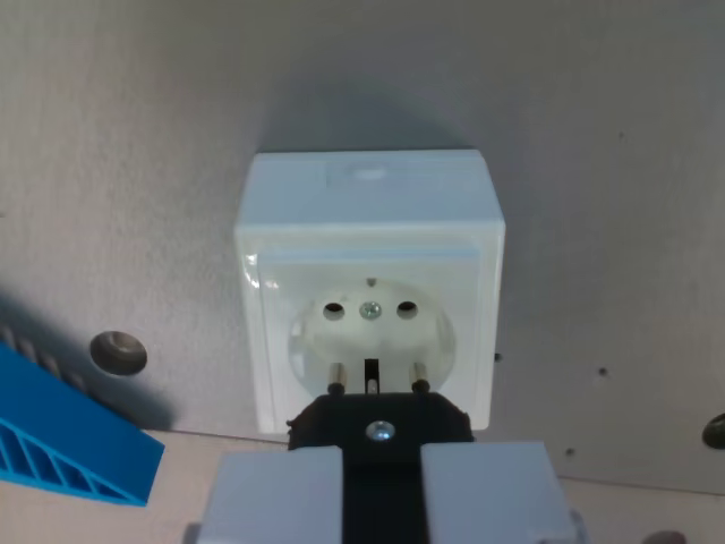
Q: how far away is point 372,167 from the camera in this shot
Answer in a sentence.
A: In this image, the depth of point 372,167 is roughly 0.179 m.
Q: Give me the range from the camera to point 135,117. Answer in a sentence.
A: The depth of point 135,117 is 0.184 m.
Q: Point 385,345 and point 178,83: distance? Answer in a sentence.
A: Measured in 3D, the distance from point 385,345 to point 178,83 is 0.086 m.
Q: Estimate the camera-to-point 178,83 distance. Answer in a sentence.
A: The estimated depth of point 178,83 from the camera is 0.179 m.
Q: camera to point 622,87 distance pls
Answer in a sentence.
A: In this image, the depth of point 622,87 is roughly 0.180 m.
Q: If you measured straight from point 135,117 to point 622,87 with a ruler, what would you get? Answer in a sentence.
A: The 3D distance between point 135,117 and point 622,87 comes to 0.127 m.
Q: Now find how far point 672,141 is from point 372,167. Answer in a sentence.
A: The estimated distance from point 672,141 to point 372,167 is 0.082 m.
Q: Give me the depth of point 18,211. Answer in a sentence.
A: The range from the camera to point 18,211 is 0.198 m.
